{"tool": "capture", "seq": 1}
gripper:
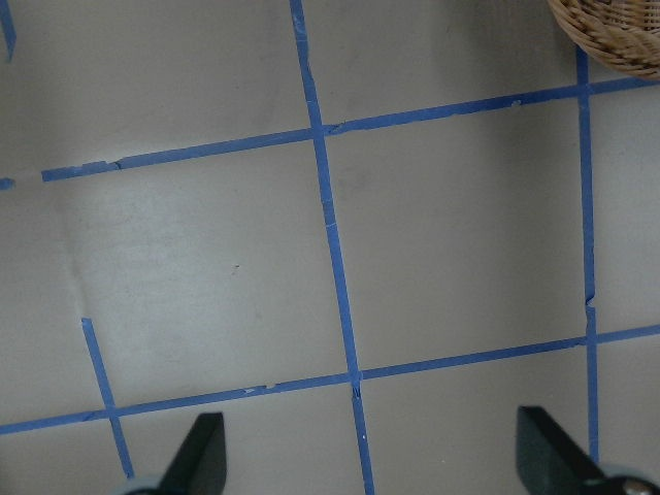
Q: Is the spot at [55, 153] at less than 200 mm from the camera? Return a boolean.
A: False
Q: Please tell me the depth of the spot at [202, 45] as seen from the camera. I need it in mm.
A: Somewhere near 405 mm.
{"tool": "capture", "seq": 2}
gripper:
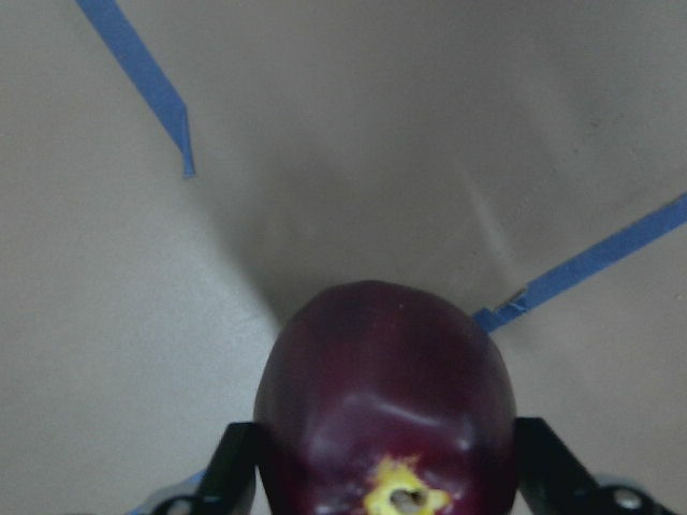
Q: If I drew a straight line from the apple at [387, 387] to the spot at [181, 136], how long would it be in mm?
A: Somewhere around 103 mm.
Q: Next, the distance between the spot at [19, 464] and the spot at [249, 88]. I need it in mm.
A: Around 171 mm, point to point.
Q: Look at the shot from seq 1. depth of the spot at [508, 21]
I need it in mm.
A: 405 mm, roughly.
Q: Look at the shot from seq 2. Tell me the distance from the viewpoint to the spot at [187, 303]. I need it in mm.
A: Roughly 177 mm from the viewpoint.
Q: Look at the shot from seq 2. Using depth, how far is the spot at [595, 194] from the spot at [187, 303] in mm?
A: 145 mm or so.
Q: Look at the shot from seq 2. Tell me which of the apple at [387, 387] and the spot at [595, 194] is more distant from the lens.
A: Probably the spot at [595, 194].
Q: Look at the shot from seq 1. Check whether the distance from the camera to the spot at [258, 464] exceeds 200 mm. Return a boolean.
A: True
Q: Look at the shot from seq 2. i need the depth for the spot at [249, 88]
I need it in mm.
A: It's roughly 157 mm from the lens.
